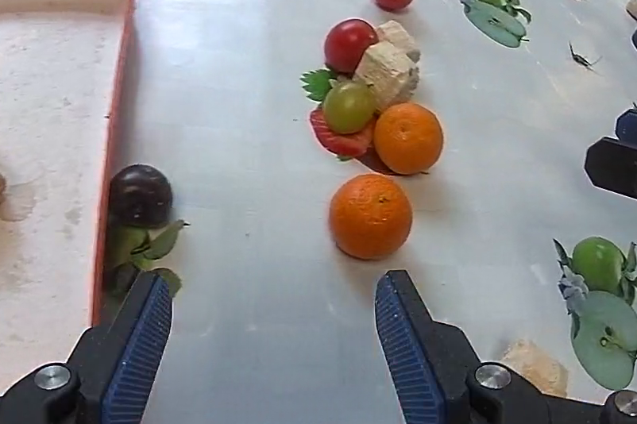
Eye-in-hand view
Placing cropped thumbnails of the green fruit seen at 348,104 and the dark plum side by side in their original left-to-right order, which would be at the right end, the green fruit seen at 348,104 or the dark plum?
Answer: the green fruit
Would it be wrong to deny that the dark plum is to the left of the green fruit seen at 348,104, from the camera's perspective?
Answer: yes
